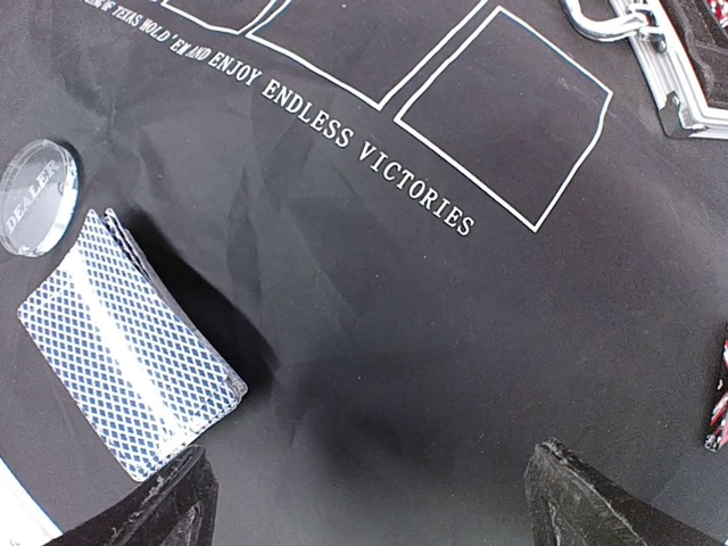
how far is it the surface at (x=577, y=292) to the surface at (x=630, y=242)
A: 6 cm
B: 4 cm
B
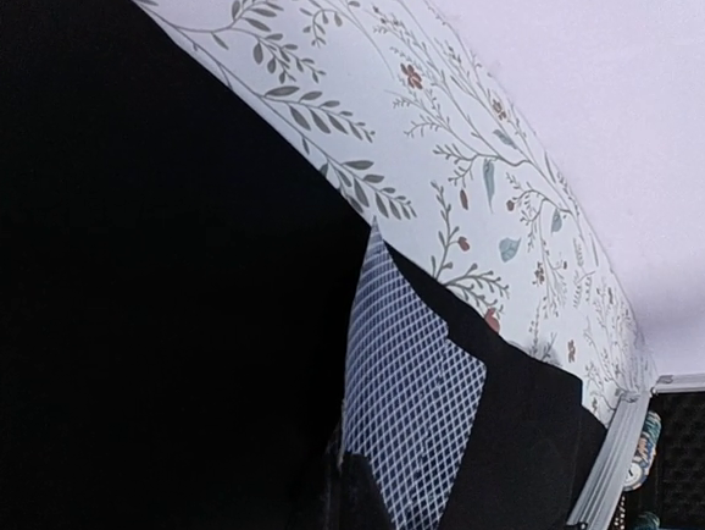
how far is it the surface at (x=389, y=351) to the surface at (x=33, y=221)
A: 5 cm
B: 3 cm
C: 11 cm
C
